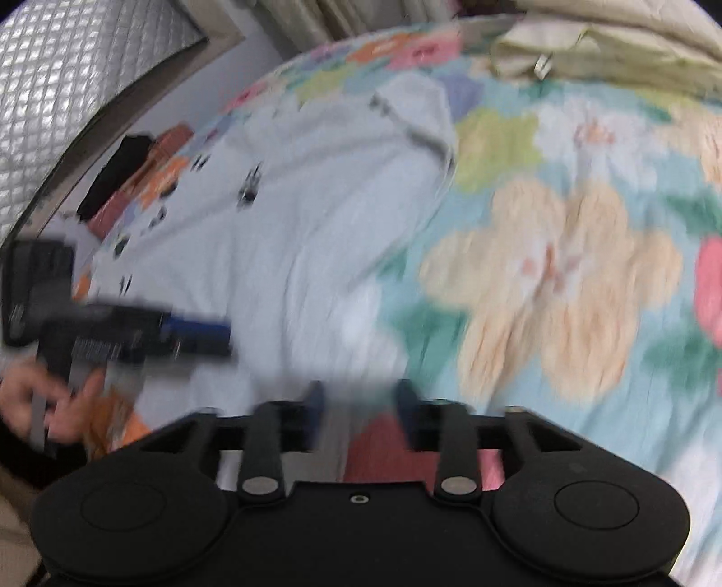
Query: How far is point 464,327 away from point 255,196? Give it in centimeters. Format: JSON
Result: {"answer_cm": 28.3}
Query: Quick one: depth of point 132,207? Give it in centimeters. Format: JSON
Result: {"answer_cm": 66.5}
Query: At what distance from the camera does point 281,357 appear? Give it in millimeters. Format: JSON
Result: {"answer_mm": 228}
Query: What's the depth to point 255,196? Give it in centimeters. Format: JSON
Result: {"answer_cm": 35.7}
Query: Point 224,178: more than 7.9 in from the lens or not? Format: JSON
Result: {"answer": true}
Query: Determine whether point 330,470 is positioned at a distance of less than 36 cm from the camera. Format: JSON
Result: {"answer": true}
